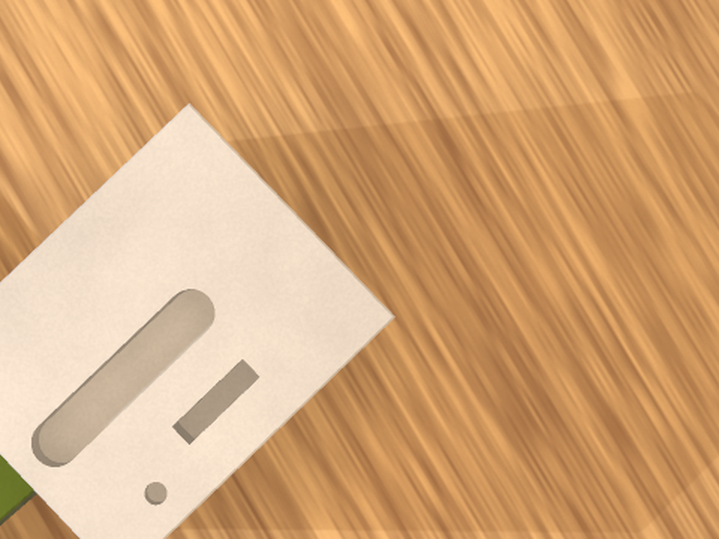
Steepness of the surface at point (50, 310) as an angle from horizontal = 0 deg
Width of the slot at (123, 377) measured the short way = 1.1 cm
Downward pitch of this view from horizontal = 87 deg
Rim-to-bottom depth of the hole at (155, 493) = 0.4 cm
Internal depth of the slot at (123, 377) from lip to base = 0.7 cm
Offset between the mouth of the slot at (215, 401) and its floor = 1.1 cm
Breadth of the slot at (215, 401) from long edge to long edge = 0.6 cm
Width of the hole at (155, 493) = 0.5 cm
